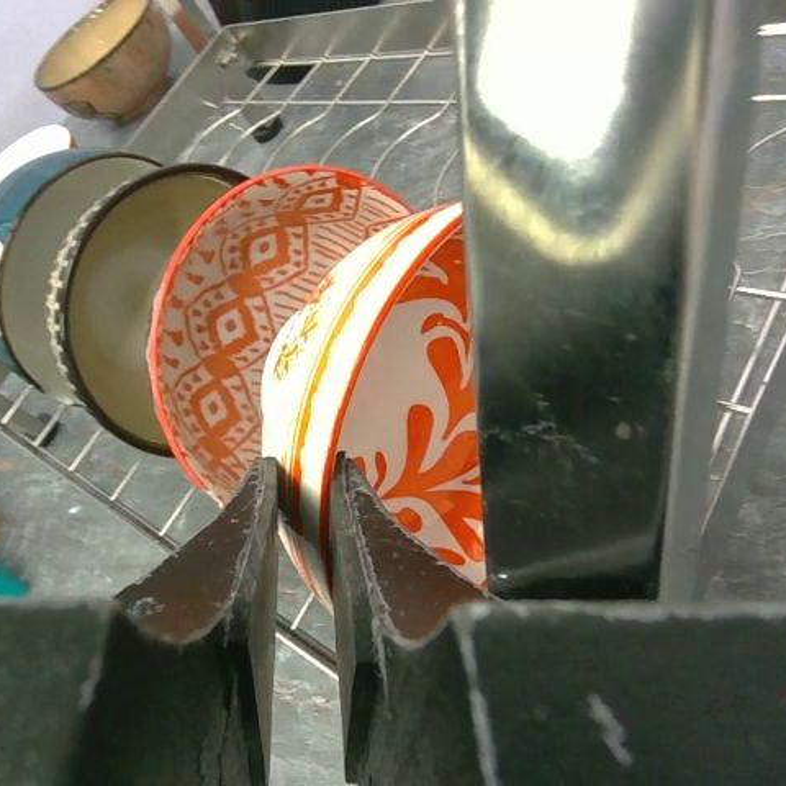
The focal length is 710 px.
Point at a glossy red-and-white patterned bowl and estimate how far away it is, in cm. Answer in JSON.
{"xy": [275, 233], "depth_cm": 25.0}
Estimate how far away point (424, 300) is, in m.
0.185
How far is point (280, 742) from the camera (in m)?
0.259
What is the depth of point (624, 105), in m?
0.049
